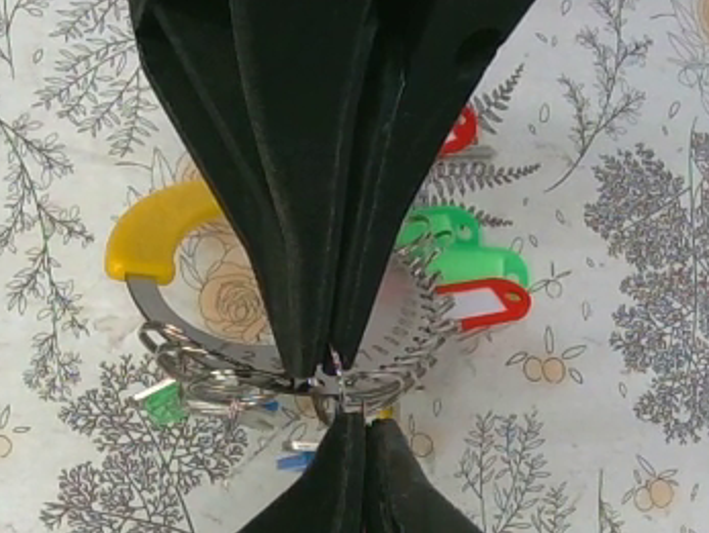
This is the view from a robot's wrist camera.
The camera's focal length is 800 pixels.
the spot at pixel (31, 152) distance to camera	28.1 centimetres
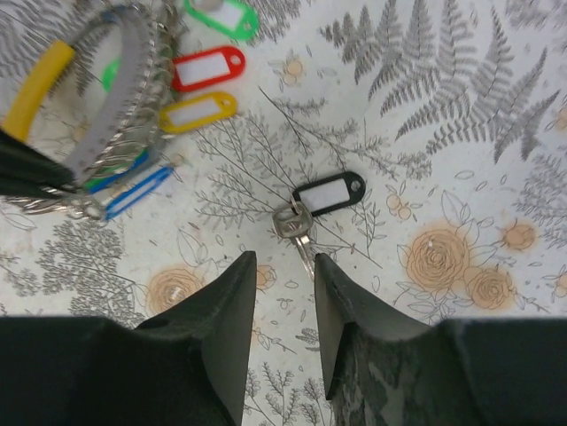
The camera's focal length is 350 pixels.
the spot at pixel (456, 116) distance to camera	21.9 centimetres
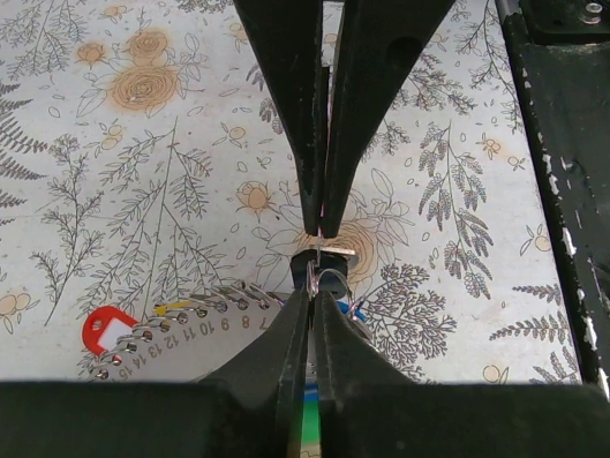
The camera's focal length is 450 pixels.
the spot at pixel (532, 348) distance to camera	19.2 centimetres
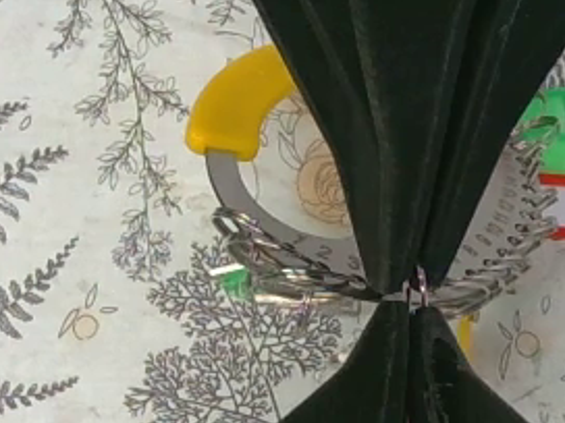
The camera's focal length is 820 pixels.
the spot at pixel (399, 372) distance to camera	10.7 centimetres
